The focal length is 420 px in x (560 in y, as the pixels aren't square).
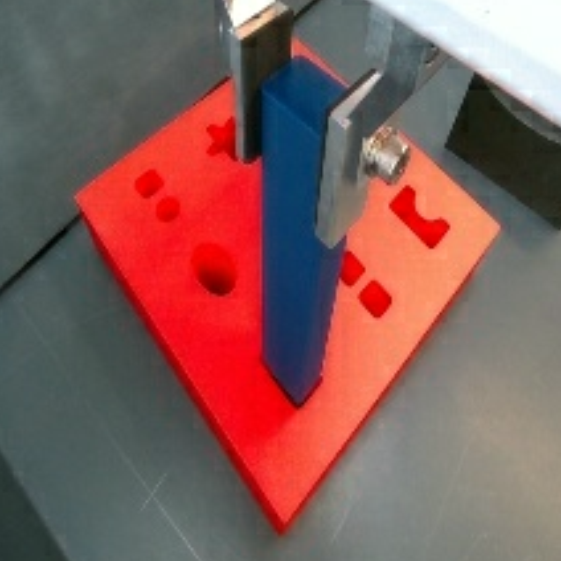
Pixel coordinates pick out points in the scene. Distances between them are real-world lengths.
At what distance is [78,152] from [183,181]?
0.354ft

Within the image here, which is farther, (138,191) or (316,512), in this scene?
(138,191)

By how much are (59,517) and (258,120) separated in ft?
0.776

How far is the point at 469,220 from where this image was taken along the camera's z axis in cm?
31.6

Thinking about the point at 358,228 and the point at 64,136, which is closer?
the point at 358,228

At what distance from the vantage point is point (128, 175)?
315 millimetres

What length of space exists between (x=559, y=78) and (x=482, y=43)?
0.039 feet

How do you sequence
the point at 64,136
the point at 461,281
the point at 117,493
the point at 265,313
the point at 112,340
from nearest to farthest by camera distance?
1. the point at 265,313
2. the point at 117,493
3. the point at 461,281
4. the point at 112,340
5. the point at 64,136

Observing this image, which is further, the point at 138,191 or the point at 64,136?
the point at 64,136

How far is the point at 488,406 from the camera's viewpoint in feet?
1.025

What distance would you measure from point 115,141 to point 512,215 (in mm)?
368

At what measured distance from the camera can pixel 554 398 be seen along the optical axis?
0.318 meters

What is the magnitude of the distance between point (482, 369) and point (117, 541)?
10.89 inches

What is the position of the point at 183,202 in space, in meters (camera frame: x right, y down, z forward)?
(-0.073, -0.044, 0.308)

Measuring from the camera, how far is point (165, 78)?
0.389 m

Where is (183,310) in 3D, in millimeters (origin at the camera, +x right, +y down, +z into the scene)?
(-64, 15, 273)

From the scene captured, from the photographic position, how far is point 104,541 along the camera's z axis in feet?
0.859

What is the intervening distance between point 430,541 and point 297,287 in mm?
175

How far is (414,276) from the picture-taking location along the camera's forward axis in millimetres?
294

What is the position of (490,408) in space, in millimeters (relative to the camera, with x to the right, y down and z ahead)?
(156, 71, 312)

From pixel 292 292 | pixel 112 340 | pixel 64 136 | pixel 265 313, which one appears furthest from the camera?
pixel 64 136

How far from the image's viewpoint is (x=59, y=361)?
1.004 ft

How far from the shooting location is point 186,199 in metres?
0.309
